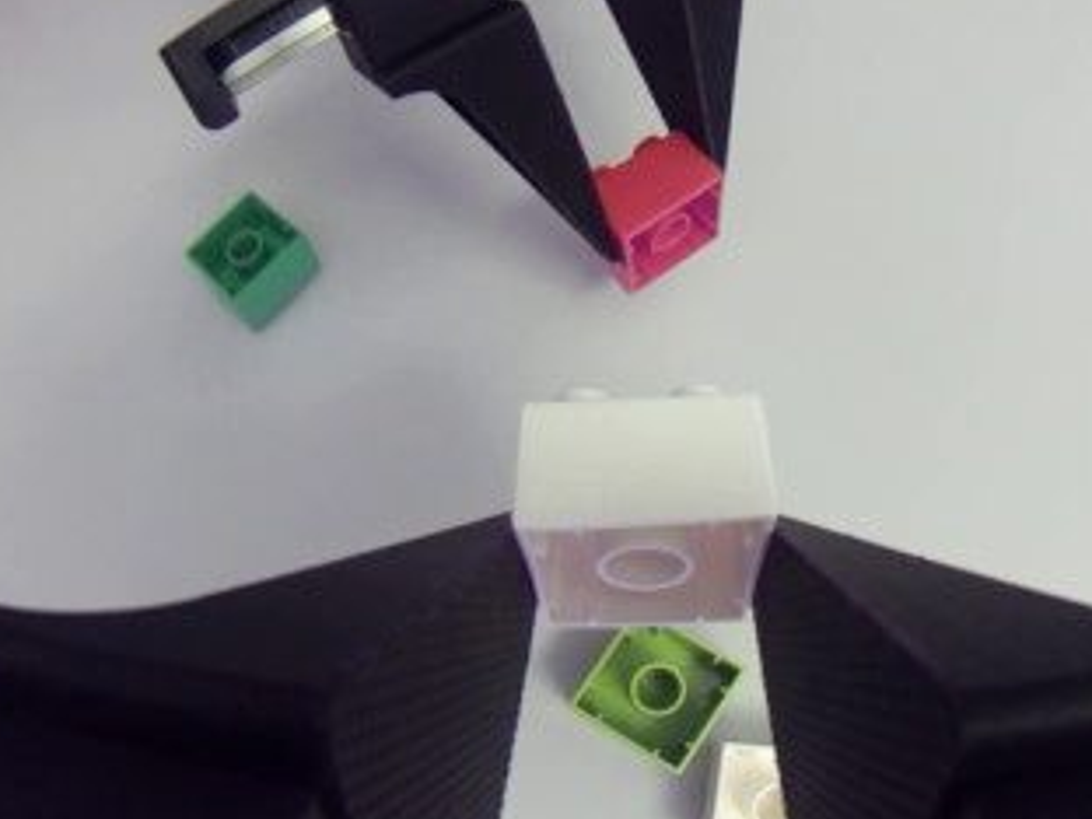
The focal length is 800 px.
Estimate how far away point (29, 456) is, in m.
0.211
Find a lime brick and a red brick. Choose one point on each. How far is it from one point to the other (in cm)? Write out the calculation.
Lime brick: at (659, 694), depth ≈ 17.9 cm
Red brick: at (659, 204), depth ≈ 19.5 cm
Gap across the image ≈ 12.0 cm
Depth gap = 19.5 − 17.9 = 1.6 cm
Distance = √(gap across the image² + depth gap²) = √(12.0² + 1.6²) = 12.1 cm
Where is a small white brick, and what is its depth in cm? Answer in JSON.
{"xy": [750, 803], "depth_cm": 16.3}
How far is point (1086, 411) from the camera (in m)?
0.237
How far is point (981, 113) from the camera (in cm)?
30.0
